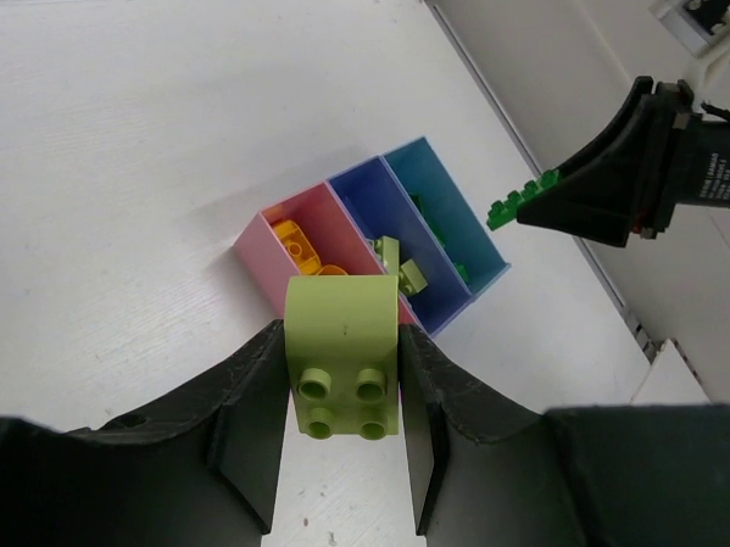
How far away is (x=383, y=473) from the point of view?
429mm

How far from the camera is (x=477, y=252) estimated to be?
52.4 centimetres

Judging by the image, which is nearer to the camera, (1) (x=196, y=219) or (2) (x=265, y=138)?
(1) (x=196, y=219)

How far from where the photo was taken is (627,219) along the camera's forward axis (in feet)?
1.09

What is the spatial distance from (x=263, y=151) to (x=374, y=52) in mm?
251

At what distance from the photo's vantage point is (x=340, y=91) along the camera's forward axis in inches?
22.32

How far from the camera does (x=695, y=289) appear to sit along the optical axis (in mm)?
723

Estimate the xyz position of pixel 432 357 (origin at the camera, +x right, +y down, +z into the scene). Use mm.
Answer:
(15, 19, 110)

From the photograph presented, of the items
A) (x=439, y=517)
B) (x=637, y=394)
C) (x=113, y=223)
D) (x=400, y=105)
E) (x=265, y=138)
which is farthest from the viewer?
(x=637, y=394)

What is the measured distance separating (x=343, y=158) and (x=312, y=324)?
1.388 ft

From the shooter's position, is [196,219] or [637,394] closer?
[196,219]

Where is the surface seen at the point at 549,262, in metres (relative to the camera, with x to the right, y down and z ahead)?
(0.260, -0.015, 0.675)

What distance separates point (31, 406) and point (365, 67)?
50.8 cm

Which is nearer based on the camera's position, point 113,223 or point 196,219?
point 113,223

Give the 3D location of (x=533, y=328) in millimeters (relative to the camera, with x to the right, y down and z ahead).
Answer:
(215, 70, 608)

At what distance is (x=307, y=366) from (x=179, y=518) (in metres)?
0.07

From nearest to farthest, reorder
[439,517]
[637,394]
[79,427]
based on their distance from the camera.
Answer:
[439,517] → [79,427] → [637,394]

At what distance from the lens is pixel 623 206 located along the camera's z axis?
13.06 inches

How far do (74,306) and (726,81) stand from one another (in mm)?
763

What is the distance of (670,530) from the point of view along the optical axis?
1.14 inches

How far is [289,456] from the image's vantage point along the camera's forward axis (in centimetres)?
38.9

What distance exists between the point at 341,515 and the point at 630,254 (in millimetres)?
627

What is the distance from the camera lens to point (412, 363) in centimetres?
10.6
